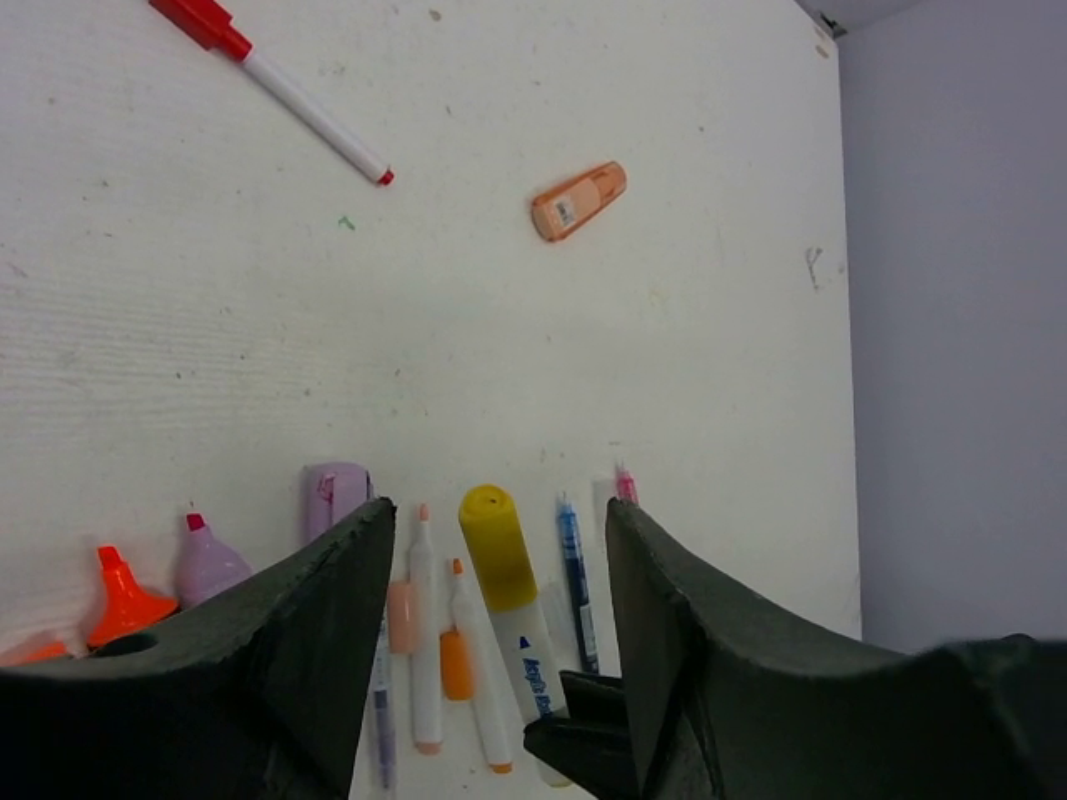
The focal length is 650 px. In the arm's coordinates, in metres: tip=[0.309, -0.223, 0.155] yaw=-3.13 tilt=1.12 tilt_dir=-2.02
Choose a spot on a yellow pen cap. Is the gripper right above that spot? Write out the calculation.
Yellow pen cap: pixel (494, 540)
Spot straight below the gripper: (264, 492)
Gap right in the picture ≈ -0.007 m, after correcting for the viewing angle (in raw pixels, the point is right of the landing spot)
Gap up in the picture ≈ -0.005 m
Picture right, in the arm's axes = (cos(yaw), sin(yaw)) = (cos(-3.13), sin(-3.13)) = (-1.000, -0.012)
Picture up, in the arm's axes = (-sin(yaw), cos(yaw)) = (0.012, -1.000)
Move = gap right × picture right + gap up × picture up = -0.007 × (-1.000, -0.012) + (-0.005) × (0.012, -1.000) = (0.007, 0.005) m
Target = tip + move = (0.309, -0.223) + (0.007, 0.005) = (0.316, -0.218) m
Length of the move = √(0.007² + 0.005²) = 0.009 m
Lined up (within 0.02 m)? 0.009 < 0.02, so yes
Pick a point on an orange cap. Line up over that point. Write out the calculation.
Orange cap: pixel (135, 609)
Spot straight below the gripper: (264, 492)
Gap right in the picture ≈ -0.045 m
Gap up in the picture ≈ -0.036 m
Picture right, in the arm's axes = (cos(yaw), sin(yaw)) = (cos(-3.13), sin(-3.13)) = (-1.000, -0.012)
Picture up, in the arm's axes = (-sin(yaw), cos(yaw)) = (0.012, -1.000)
Move = gap right × picture right + gap up × picture up = -0.045 × (-1.000, -0.012) + (-0.036) × (0.012, -1.000) = (0.045, 0.037) m
Target = tip + move = (0.309, -0.223) + (0.045, 0.037) = (0.354, -0.186) m
Length of the move = √(0.045² + 0.037²) = 0.058 m
Lined up already (within 0.02 m)? 0.058 ≥ 0.02, so no
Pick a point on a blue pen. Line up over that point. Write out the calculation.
Blue pen: pixel (564, 512)
Spot straight below the gripper: (264, 492)
Gap right in the picture ≈ 0.168 m
Gap up in the picture ≈ -0.015 m
Picture right, in the arm's axes = (cos(yaw), sin(yaw)) = (cos(-3.13), sin(-3.13)) = (-1.000, -0.012)
Picture up, in the arm's axes = (-sin(yaw), cos(yaw)) = (0.012, -1.000)
Move = gap right × picture right + gap up × picture up = 0.168 × (-1.000, -0.012) + (-0.015) × (0.012, -1.000) = (-0.168, 0.013) m
Target = tip + move = (0.309, -0.223) + (-0.168, 0.013) = (0.141, -0.210) m
Length of the move = √((-0.168)² + 0.013²) = 0.169 m
Lined up already (within 0.02 m)? 0.169 ≥ 0.02, so no
